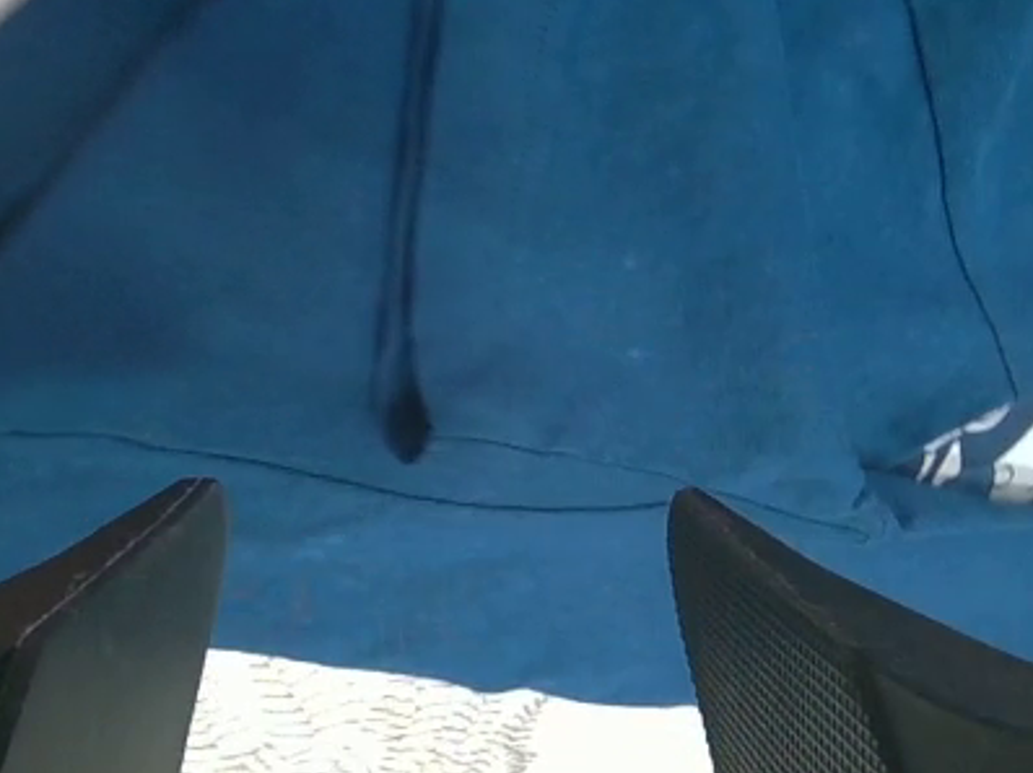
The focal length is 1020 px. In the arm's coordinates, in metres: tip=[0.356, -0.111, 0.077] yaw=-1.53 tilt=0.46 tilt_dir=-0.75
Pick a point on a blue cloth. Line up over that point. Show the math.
Blue cloth: at (510, 149)
Where the gripper would land: (349, 340)
Error right in the image ≈ 0.028 m
Error up in the image ≈ 0.036 m
Image right, in the arm's axes = (cos(yaw), sin(yaw)) = (cos(-1.53), sin(-1.53)) = (0.041, -0.999)
Image up, in the arm's axes = (-sin(yaw), cos(yaw)) = (0.999, 0.041)
Move = error right × image right + error up × image up = 0.028 × (0.041, -0.999) + 0.036 × (0.999, 0.041) = (0.037, -0.026) m
Target = tip + move = (0.356, -0.111) + (0.037, -0.026) = (0.393, -0.137) m
Length of the move = √(0.037² + (-0.026)²) = 0.045 m
Already lined up (within 0.02 m)? 0.045 ≥ 0.02, so no
